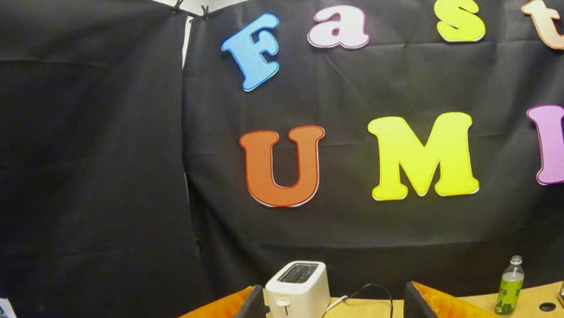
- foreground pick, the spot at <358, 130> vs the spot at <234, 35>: the spot at <358, 130>
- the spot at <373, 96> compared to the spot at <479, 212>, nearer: the spot at <479, 212>
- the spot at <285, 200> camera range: 924 millimetres
